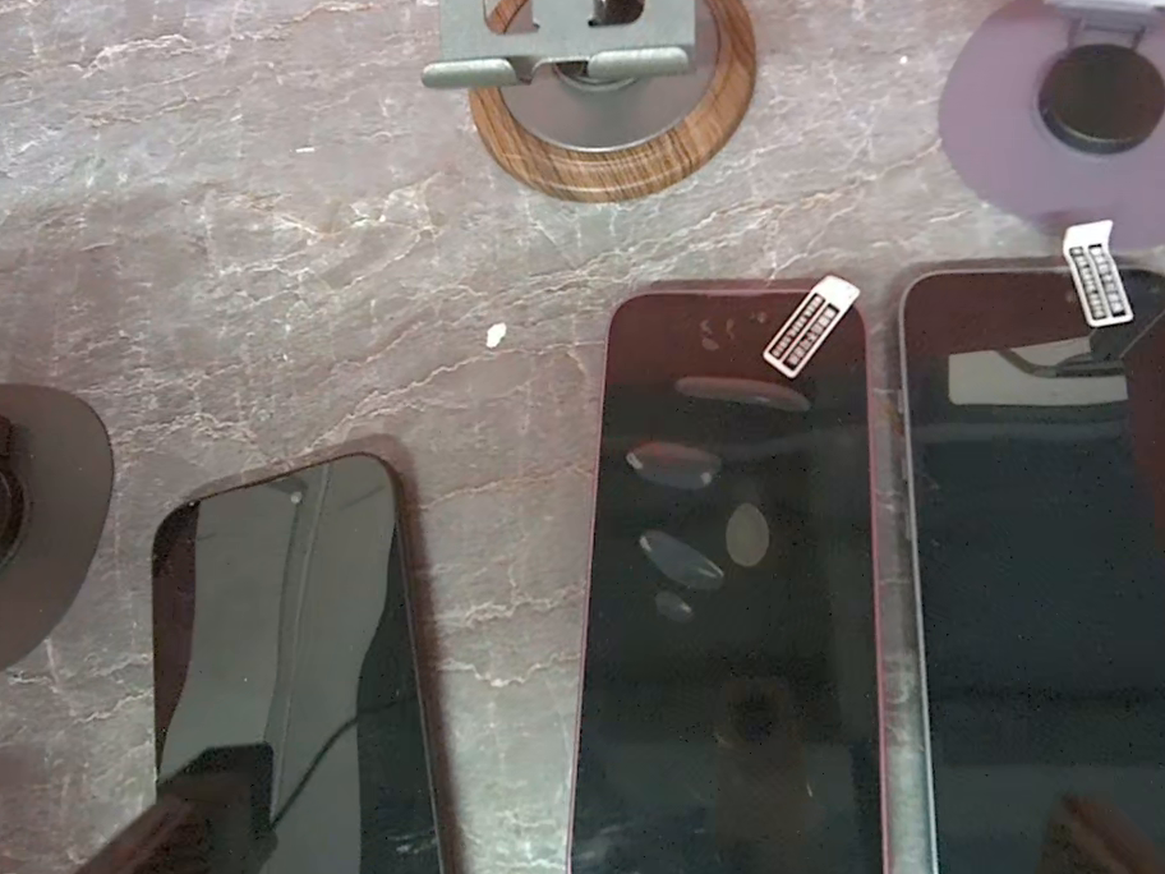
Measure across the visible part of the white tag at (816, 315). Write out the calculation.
Physical span ≈ 2.9 cm
Opposite edges: (776, 367), (844, 280)
Span in the image = √((844 − 776)² + (367 − 280)²) = 110 px
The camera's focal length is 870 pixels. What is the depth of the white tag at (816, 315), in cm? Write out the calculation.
Distance = focal length × physical span / span in the image = 870 × 2.9 / 110 = 22.9 cm
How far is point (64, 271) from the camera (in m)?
0.290
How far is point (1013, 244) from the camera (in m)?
0.242
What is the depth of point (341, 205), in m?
0.282
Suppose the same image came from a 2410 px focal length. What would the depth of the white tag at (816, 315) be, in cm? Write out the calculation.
Distance = focal length × physical span / span in the image = 2410 × 2.9 / 110 = 63.5 cm
